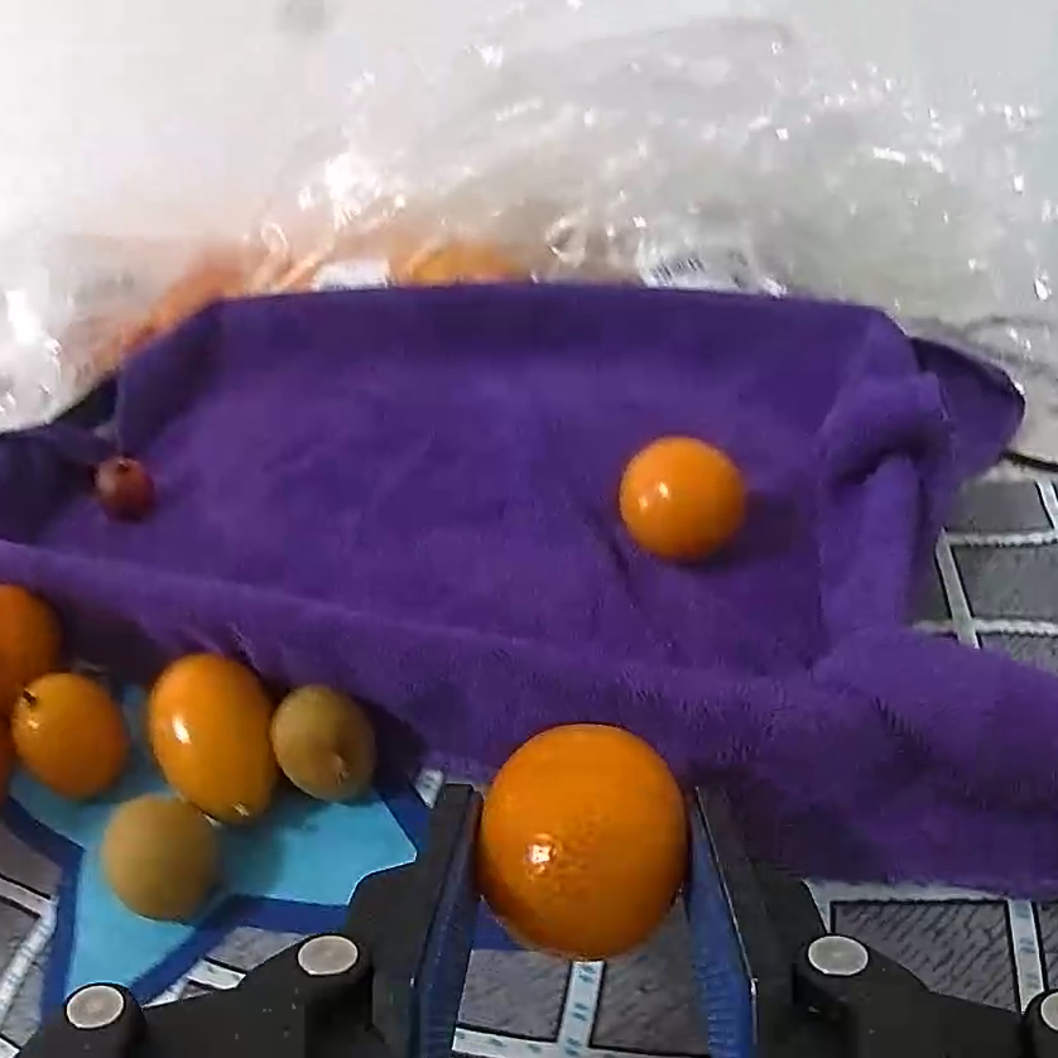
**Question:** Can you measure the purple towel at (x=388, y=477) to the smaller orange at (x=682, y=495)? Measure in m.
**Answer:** Approx. 0.112 m

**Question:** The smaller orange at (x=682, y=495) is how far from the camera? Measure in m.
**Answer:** Approx. 0.201 m

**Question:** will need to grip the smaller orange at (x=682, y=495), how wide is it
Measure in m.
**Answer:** Approx. 0.034 m

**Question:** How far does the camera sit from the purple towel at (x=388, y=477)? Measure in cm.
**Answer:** Approx. 26.1 cm

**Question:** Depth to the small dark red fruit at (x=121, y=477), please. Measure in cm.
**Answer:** Approx. 25.2 cm

